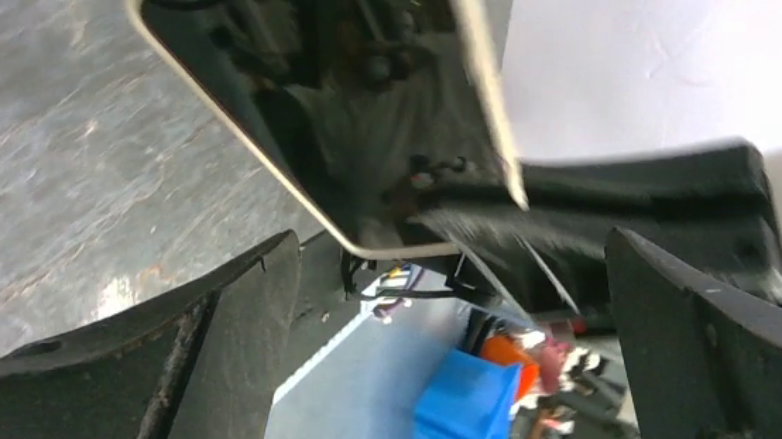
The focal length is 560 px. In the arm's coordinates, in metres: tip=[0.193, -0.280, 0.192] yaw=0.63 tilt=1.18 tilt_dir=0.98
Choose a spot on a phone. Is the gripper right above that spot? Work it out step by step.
Phone: pixel (328, 30)
Spot straight below the gripper: (30, 120)
Offset right in the picture ≈ -0.004 m
Offset up in the picture ≈ 0.055 m
Picture right, in the arm's axes = (cos(yaw), sin(yaw)) = (cos(0.63), sin(0.63)) = (0.808, 0.589)
Picture up, in the arm's axes = (-sin(yaw), cos(yaw)) = (-0.589, 0.808)
Move = offset right × picture right + offset up × picture up = -0.004 × (0.808, 0.589) + 0.055 × (-0.589, 0.808) = (-0.036, 0.042) m
New position = tip + move = (0.193, -0.280) + (-0.036, 0.042) = (0.157, -0.238) m
Length of the move = √((-0.036)² + 0.042²) = 0.055 m
Lined up (within 0.02 m)? 0.055 ≥ 0.02, so no
